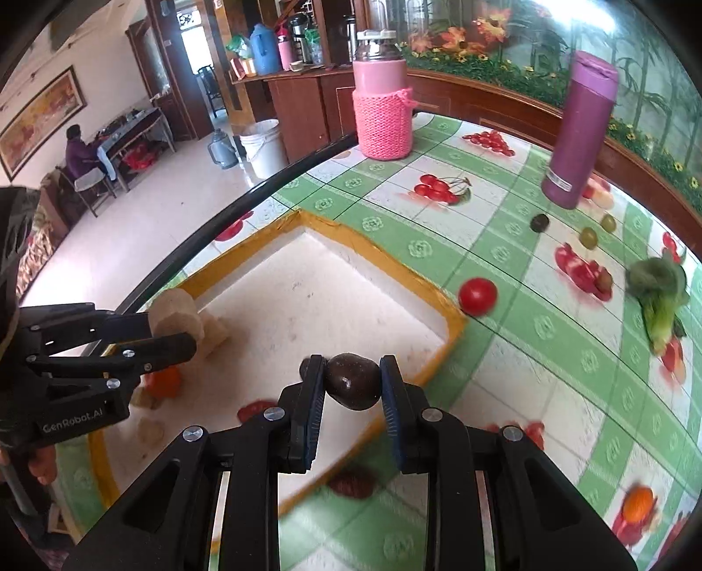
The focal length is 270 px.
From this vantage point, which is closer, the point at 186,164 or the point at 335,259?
the point at 335,259

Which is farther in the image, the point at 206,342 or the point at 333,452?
the point at 206,342

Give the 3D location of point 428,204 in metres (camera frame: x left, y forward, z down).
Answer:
(-0.089, 0.279, -0.098)

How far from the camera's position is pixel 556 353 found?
0.17 meters

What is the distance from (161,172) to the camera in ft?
7.66

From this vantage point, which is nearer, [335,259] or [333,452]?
[333,452]

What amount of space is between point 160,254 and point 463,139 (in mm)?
1816

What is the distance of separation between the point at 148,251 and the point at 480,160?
2009 mm

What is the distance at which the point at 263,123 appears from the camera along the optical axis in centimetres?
160.9

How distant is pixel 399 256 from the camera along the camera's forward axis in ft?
0.79

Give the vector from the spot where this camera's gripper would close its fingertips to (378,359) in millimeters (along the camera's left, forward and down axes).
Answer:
(-20, 59, 11)

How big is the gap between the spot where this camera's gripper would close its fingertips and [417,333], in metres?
0.08

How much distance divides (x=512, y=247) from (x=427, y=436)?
234mm

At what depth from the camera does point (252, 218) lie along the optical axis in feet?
0.98

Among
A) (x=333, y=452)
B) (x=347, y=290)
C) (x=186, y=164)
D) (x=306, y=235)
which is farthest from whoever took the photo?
(x=186, y=164)

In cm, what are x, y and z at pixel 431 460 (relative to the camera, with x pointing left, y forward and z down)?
(-2.2, 6.1, 4.6)

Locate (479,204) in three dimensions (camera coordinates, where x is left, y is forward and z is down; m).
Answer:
(-0.151, 0.274, -0.102)

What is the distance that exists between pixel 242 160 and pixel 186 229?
34.04 inches

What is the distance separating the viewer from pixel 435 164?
1.076 ft

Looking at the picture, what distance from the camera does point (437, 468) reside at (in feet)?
0.17

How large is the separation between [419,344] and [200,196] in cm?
215.9

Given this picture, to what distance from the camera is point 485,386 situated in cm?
16.7

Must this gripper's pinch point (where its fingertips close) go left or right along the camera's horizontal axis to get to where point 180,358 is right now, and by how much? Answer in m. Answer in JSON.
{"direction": "left", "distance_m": 0.101}

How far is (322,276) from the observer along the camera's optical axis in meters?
0.23

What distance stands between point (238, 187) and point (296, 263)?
1852mm

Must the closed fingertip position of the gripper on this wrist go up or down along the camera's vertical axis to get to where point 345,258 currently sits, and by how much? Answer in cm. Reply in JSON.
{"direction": "up", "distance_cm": 6.7}

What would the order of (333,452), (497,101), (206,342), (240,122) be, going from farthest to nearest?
(240,122) > (497,101) > (206,342) > (333,452)
